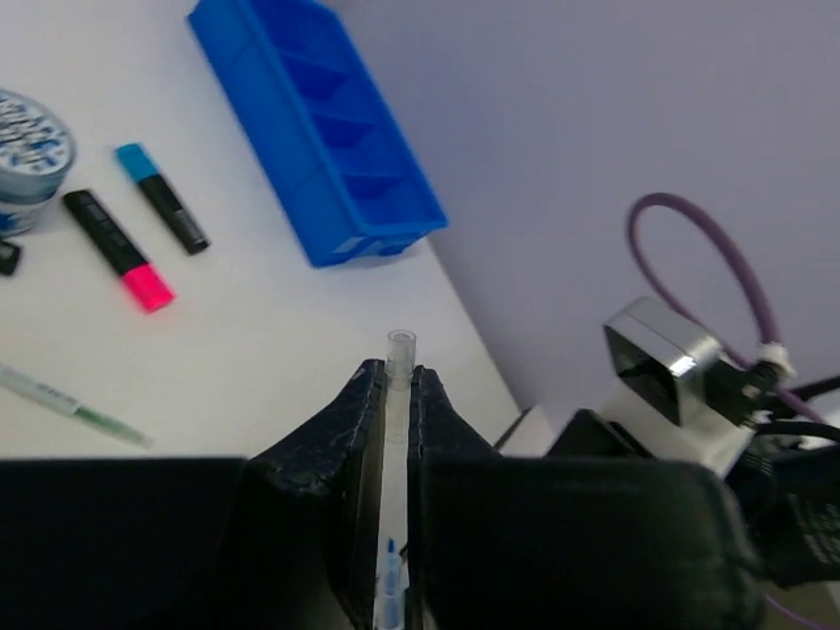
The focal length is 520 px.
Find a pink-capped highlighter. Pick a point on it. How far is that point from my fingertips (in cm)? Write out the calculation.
Where the fingertips would meet: at (399, 377), depth ≈ 14.9 cm
Pink-capped highlighter: at (106, 235), depth ≈ 38.3 cm
Ahead = object depth - fingertip depth = 38.3 - 14.9 = 23.4 cm
Right of the fingertips ≈ -22.9 cm
Down from the fingertips ≈ -8.0 cm
Distance = √(ahead² + right² + down²) = √(23.4² + (-22.9)² + (-8.0)²) = 33.7 cm
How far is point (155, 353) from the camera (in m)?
0.386
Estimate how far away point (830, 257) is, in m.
0.594
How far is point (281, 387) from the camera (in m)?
0.461
